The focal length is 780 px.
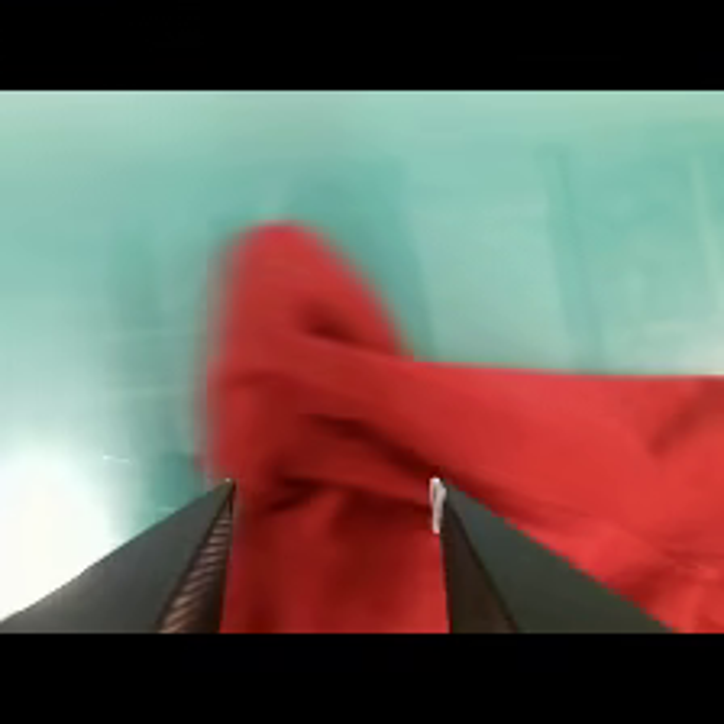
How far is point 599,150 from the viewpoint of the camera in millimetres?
356

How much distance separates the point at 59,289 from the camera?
0.988ft

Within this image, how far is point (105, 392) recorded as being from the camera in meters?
0.298

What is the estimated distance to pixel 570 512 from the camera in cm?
31.2

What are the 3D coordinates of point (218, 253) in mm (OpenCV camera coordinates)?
(-48, -49, 314)

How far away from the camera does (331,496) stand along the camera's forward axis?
29.2 centimetres

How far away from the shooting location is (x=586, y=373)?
1.111 ft

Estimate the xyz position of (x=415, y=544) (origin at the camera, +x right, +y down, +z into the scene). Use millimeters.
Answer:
(30, 65, 296)

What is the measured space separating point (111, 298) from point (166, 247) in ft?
0.099

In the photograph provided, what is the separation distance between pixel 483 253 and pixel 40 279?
0.597ft

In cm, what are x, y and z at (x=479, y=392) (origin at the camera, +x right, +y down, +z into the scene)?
(5.8, 0.7, 31.7)

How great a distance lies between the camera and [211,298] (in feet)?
1.018

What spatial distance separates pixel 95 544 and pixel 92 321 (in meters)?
0.085

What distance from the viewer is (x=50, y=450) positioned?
29.3cm

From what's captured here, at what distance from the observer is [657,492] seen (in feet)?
1.053

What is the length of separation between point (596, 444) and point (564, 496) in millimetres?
27

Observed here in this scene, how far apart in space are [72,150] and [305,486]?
16.3 centimetres

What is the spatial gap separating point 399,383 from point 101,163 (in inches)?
5.83
